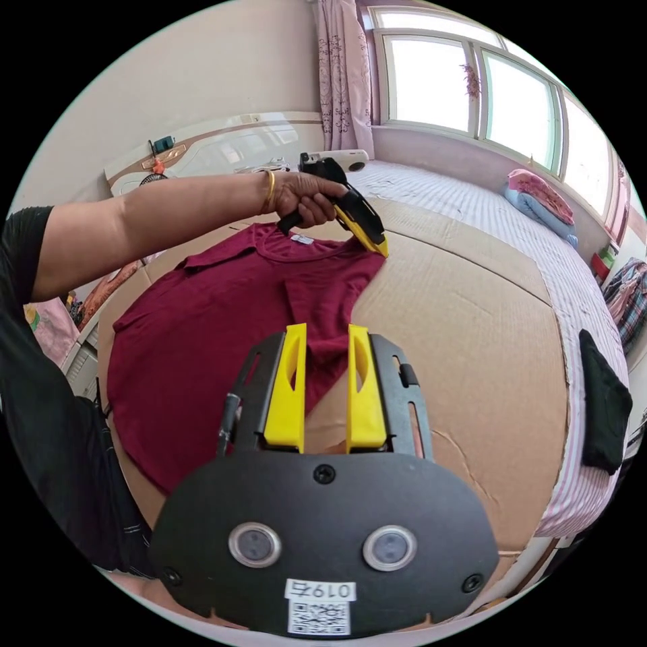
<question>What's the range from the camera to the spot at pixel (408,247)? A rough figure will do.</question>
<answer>That's 0.50 m.</answer>
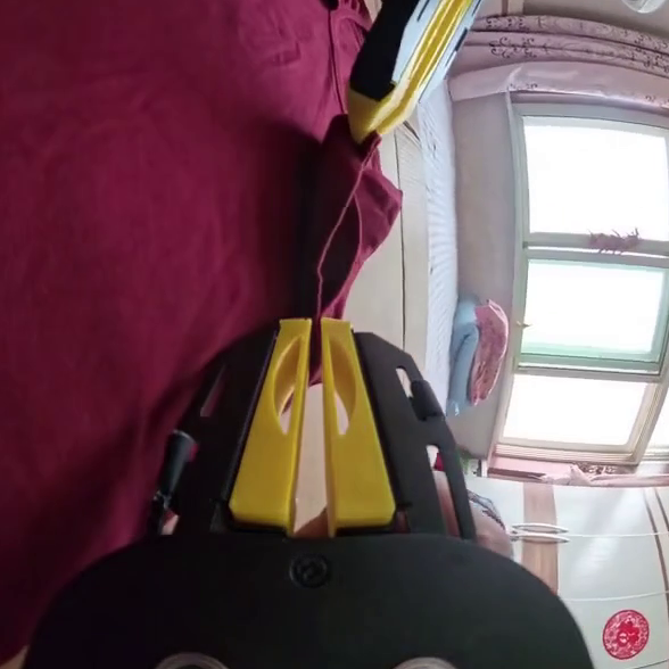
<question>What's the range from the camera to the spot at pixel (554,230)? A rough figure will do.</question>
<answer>That's 2.57 m.</answer>
